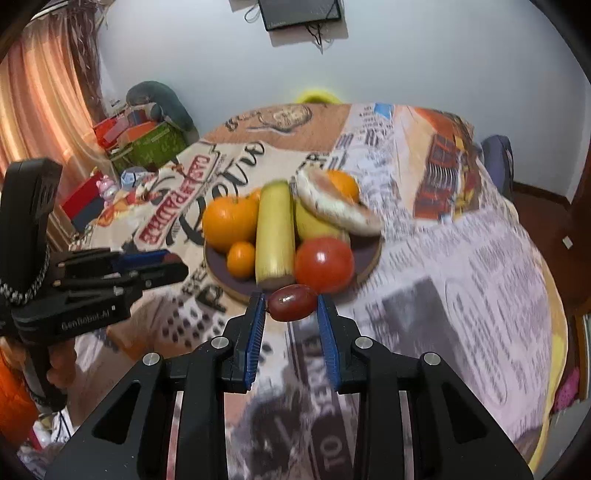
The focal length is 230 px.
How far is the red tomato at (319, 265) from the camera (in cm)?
17.6
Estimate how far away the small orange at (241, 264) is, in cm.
21.2
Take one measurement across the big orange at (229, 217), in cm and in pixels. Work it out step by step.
Actual span ≈ 5.9 cm
Edges: (226, 252), (232, 196)
Span in the image = sqrt((232 - 226)^2 + (252 - 196)^2) = 56 px
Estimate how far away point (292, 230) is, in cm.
20.9
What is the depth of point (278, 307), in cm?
11.5
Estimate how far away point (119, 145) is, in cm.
111.1
